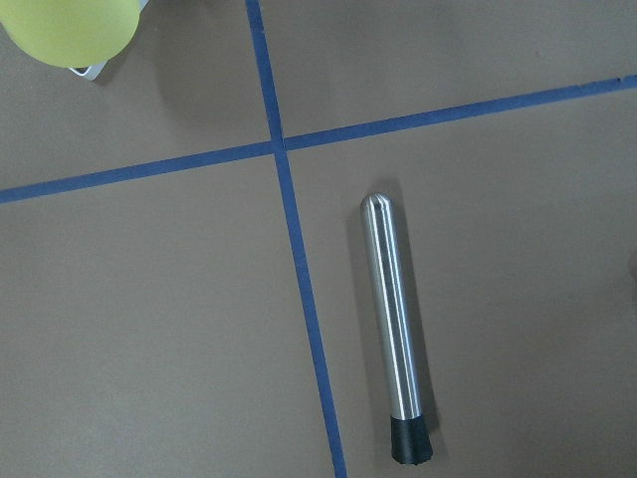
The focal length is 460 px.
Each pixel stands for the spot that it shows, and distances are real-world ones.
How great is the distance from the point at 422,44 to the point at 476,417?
29.7 centimetres

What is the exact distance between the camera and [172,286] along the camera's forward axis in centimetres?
36.1

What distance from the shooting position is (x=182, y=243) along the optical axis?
0.357 m

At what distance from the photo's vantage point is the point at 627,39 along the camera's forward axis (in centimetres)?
34.7

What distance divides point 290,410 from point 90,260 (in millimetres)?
197

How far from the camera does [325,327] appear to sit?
1.203 ft

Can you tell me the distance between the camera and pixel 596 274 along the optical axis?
36.6 centimetres

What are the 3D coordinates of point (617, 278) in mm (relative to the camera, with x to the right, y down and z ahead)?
(237, 29, 366)

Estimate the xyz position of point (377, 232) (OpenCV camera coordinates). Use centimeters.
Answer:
(4.4, -0.7, 34.6)

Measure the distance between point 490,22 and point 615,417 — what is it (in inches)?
13.05

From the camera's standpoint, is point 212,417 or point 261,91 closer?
point 261,91

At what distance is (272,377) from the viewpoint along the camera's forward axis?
37.0 cm

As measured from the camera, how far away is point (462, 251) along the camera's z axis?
0.362 metres

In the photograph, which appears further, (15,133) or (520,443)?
(520,443)

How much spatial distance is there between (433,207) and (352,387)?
15.7 centimetres

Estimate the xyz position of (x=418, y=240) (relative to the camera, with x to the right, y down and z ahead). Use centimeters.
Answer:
(7.8, -0.1, 36.1)

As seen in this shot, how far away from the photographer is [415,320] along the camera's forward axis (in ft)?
1.204

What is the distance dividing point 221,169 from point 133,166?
0.066m

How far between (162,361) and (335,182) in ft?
0.645

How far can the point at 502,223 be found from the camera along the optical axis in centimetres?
36.0
